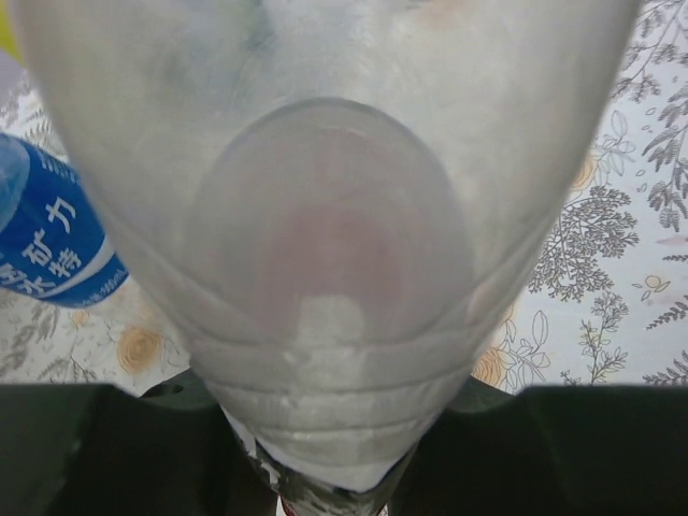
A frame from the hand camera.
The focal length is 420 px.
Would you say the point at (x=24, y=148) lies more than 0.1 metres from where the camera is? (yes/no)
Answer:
yes
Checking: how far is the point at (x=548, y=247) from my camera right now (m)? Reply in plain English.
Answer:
The estimated depth of the point at (x=548, y=247) from the camera is 0.262 metres.
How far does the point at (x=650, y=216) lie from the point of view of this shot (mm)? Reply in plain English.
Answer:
The z-distance from the camera to the point at (x=650, y=216) is 252 millimetres.
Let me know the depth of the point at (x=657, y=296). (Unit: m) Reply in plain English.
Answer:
From where the picture was taken, the point at (x=657, y=296) is about 0.236 metres away.
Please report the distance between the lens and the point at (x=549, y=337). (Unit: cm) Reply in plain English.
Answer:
The estimated depth of the point at (x=549, y=337) from the camera is 24.4 centimetres.
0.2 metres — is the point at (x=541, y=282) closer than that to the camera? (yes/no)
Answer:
no
